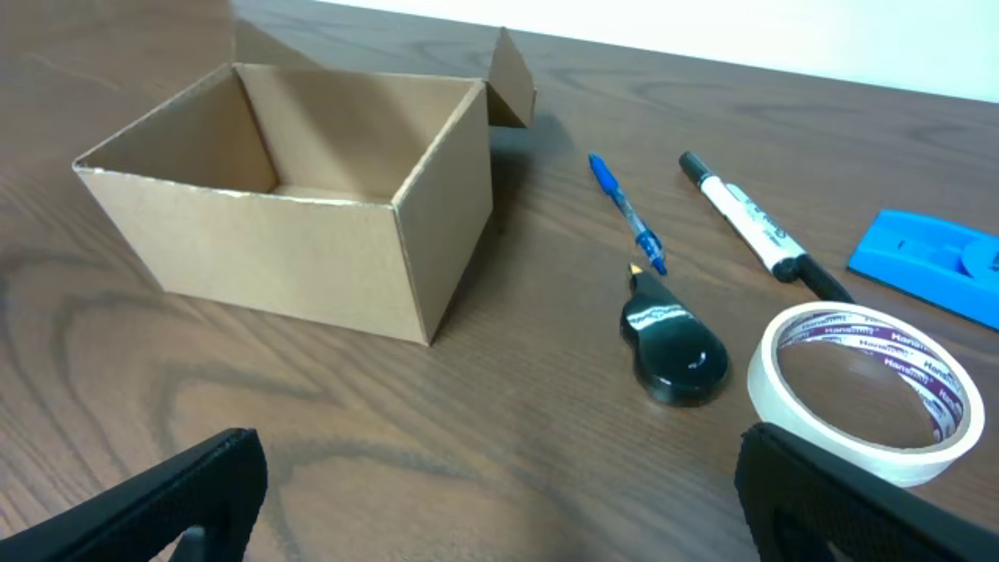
* **side offset from the gripper to the tape roll near (854, 327) (inches):** 7.4 to the right
* **horizontal and vertical TCP correction for the box near (272, 138) (inches):** 6.7 to the left; 0.4 up
* **the blue pen near (647, 241) L/R of the jaws:** right
* **the tape roll near (854, 327) depth value (inches):** 10.4
